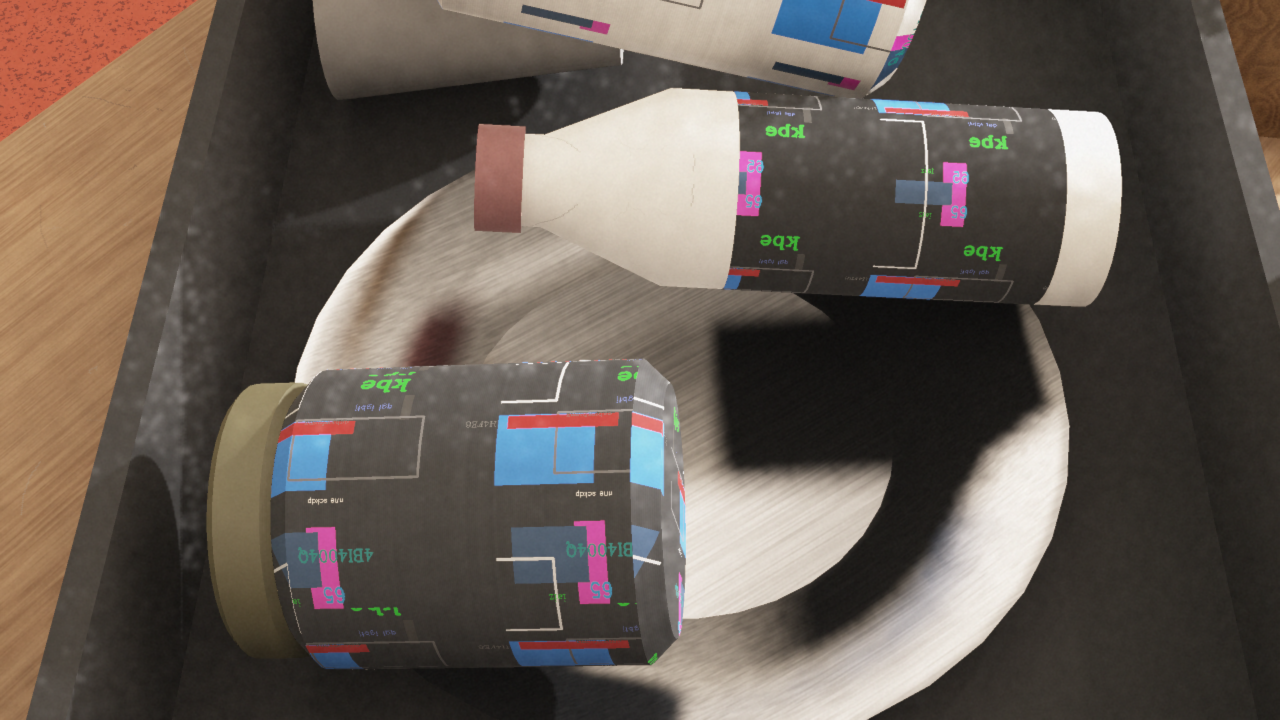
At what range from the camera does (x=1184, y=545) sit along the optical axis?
47.3 centimetres

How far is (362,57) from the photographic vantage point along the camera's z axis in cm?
53.9

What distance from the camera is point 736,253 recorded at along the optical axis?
46.2 centimetres

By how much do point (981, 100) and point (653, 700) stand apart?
260mm

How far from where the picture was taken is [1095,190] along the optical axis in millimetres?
461

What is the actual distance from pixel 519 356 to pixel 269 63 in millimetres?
128

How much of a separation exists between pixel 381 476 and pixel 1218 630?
0.762 ft

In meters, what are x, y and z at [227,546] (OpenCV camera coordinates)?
(-0.093, 0.042, 0.384)

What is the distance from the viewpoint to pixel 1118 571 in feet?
1.537

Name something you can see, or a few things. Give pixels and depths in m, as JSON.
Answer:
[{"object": "bottle", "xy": [821, 195], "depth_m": 0.456}]

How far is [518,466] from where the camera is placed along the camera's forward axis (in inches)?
14.79

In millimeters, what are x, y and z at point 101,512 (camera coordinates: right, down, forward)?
(-126, 36, 397)

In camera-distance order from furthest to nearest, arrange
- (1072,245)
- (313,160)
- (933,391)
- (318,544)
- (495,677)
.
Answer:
(313,160) → (933,391) → (1072,245) → (495,677) → (318,544)

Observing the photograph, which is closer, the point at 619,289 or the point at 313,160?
the point at 619,289

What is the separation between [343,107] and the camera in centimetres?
58.4

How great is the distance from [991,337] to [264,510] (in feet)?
0.737

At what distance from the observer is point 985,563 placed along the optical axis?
0.451m

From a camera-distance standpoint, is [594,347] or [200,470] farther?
[594,347]
